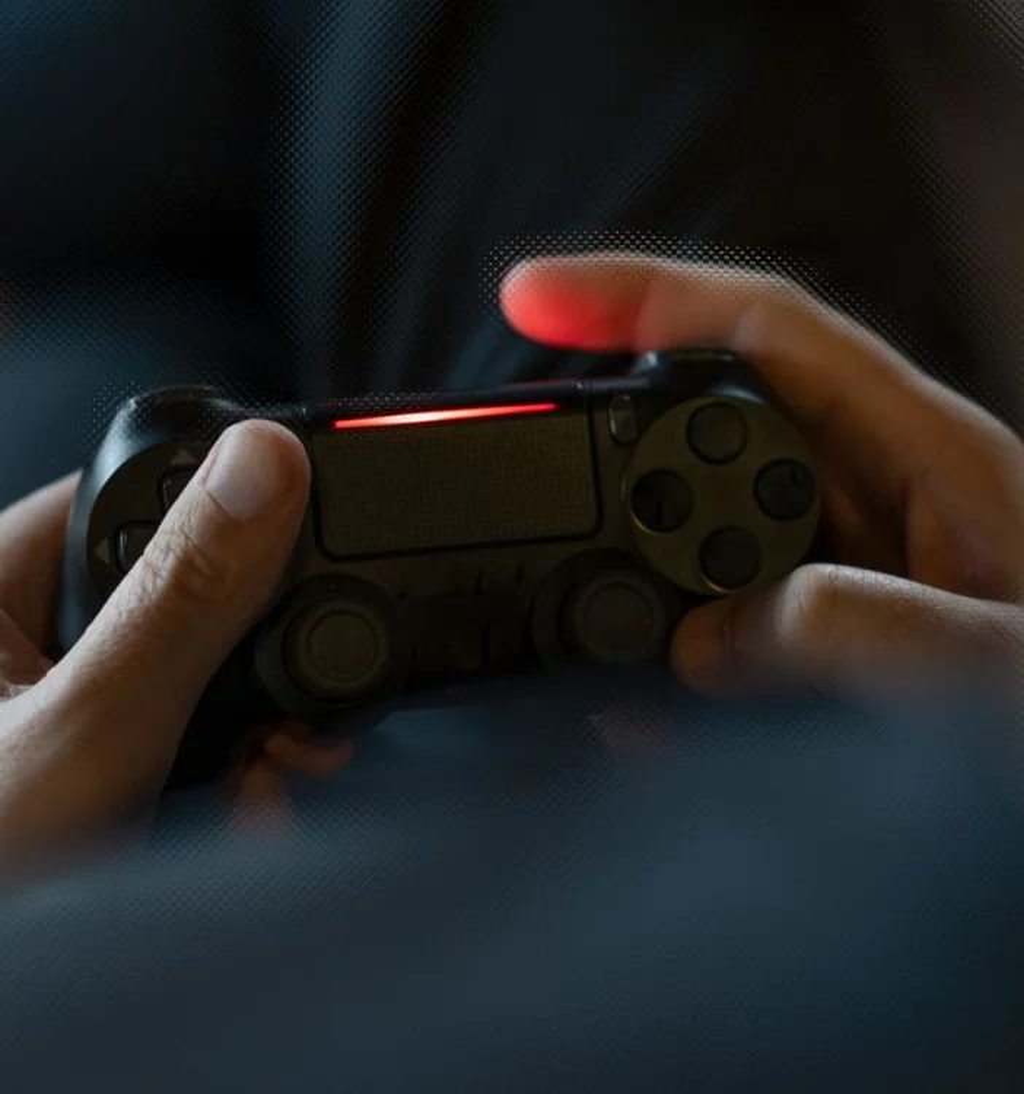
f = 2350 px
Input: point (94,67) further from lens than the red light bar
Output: yes
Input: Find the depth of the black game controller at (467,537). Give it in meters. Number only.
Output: 0.447
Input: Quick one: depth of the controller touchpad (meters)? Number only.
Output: 0.446
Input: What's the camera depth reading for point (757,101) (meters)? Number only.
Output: 0.543
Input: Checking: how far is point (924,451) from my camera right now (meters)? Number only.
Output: 0.482
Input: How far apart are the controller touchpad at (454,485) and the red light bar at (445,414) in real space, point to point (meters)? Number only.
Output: 0.014
